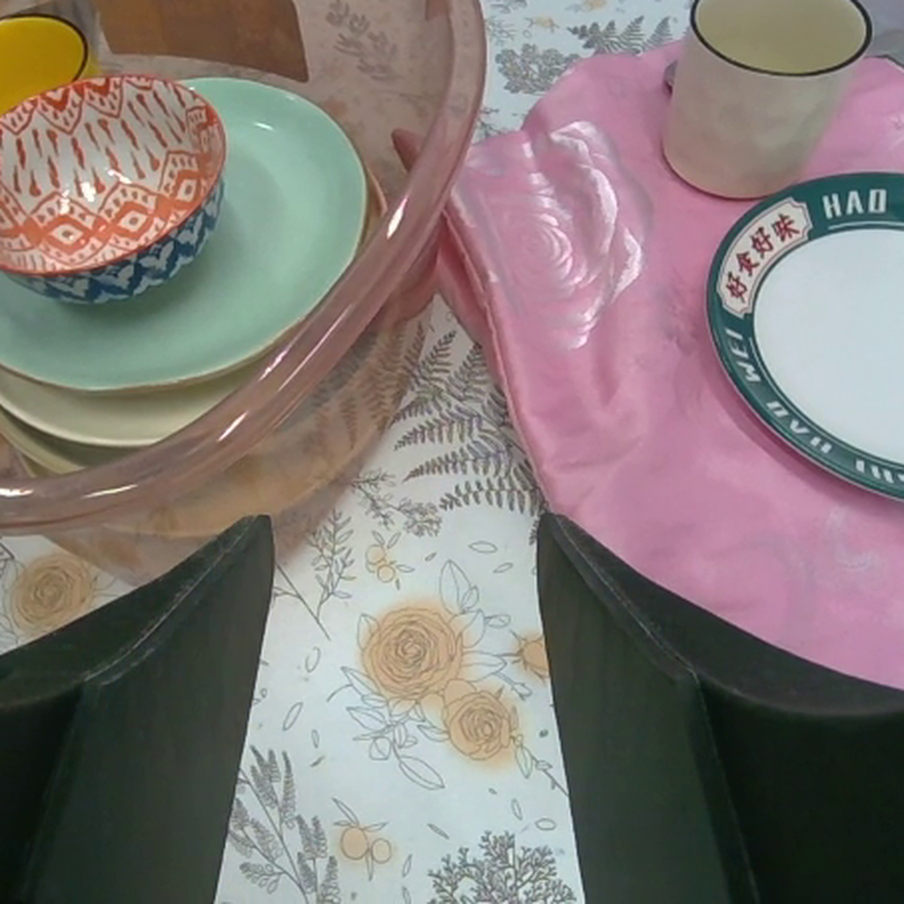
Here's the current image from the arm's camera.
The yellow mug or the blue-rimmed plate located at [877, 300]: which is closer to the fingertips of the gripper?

the blue-rimmed plate

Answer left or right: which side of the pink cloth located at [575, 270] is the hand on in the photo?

left

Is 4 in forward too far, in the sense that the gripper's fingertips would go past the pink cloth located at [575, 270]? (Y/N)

N

